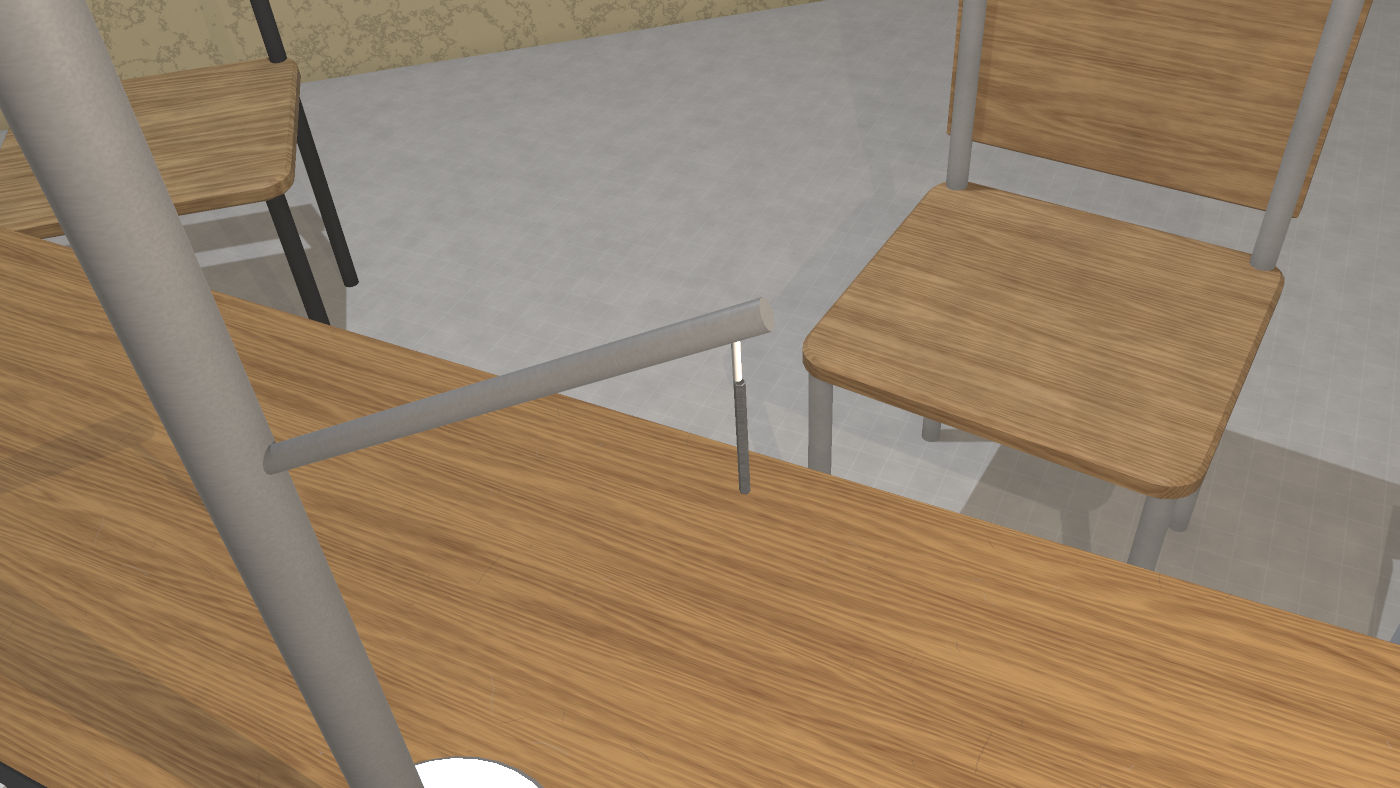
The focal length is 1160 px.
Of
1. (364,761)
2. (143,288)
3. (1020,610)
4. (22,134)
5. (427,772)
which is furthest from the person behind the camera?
(1020,610)

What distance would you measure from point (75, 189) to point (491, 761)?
0.391 m

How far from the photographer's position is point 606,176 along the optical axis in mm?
2455

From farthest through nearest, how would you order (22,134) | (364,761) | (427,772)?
1. (427,772)
2. (364,761)
3. (22,134)

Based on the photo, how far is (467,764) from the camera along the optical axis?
0.580 meters

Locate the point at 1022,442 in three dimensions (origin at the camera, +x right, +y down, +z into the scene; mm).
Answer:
(328, 49, 1180)

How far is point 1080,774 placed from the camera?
1.876ft

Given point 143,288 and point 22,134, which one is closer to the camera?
point 22,134

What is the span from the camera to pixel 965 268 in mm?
1383

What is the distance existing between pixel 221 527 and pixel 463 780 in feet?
0.887

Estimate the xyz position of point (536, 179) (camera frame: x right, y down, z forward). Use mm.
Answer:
(-347, -455, 2462)

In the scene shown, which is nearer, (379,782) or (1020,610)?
(379,782)

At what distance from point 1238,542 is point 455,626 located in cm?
132.6

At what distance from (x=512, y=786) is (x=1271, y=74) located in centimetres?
108.9

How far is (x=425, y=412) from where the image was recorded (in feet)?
1.036

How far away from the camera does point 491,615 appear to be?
66.6cm

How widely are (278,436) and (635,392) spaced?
1.169 m

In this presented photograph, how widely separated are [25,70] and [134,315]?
0.067m

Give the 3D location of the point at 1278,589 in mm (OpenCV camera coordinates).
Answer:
(783, 265, 1571)

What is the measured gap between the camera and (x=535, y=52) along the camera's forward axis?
290.9 cm

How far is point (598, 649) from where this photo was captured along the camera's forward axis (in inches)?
25.34

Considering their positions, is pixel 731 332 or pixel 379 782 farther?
pixel 379 782

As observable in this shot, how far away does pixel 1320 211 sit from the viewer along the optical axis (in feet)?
7.243
